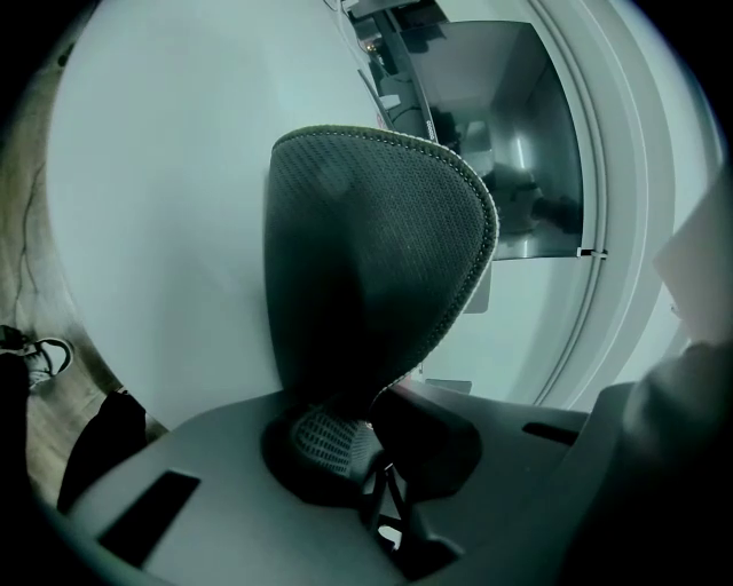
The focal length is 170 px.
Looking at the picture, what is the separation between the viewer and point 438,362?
1.092 metres

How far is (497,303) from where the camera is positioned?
80.5 centimetres

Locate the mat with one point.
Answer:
(373, 252)

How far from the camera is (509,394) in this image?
1.056m

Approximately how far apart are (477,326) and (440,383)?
0.388 meters

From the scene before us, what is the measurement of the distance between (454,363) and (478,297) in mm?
730

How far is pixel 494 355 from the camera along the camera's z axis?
945mm

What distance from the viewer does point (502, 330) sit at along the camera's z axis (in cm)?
85.8

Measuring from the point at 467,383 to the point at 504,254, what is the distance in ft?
2.182

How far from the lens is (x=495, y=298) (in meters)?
0.797

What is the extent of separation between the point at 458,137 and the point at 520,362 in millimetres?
1339

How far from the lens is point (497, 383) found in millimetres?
1040

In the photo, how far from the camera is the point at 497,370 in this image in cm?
98.7

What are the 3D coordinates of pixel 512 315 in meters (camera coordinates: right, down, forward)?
(0.814, 0.138, 0.803)

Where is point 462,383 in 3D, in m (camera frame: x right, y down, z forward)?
(0.486, 0.477, 0.761)
